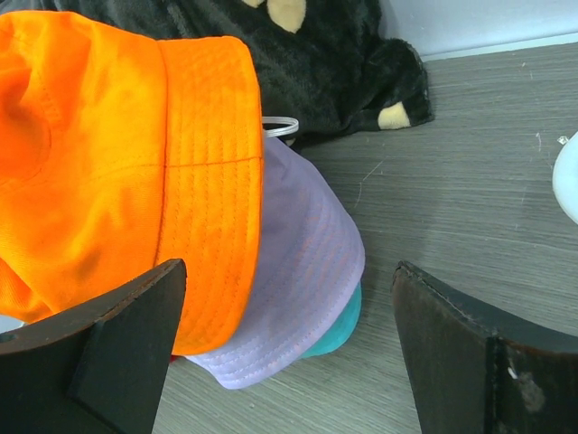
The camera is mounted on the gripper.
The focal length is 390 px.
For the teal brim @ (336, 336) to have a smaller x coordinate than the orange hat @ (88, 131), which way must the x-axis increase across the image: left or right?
Left.
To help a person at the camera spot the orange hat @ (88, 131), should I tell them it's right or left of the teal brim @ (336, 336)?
Left.
